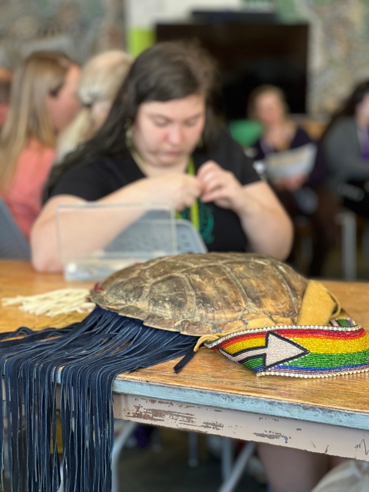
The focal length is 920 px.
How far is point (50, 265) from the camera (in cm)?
185.7
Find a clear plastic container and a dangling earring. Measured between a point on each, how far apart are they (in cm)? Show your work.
Clear plastic container: at (119, 236), depth ≈ 178.7 cm
Dangling earring: at (128, 134), depth ≈ 197.6 cm
Gap in the image plane ≈ 22.3 cm
Depth gap = 197.6 − 178.7 = 18.9 cm
Total distance = √(gap in the image plane² + depth gap²) = √(22.3² + 18.9²) = 29.2 cm
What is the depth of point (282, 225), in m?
1.958
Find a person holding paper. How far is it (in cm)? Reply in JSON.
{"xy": [293, 170], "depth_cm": 370.0}
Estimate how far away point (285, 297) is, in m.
1.417
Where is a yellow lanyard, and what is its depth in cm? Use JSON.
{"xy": [195, 204], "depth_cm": 195.5}
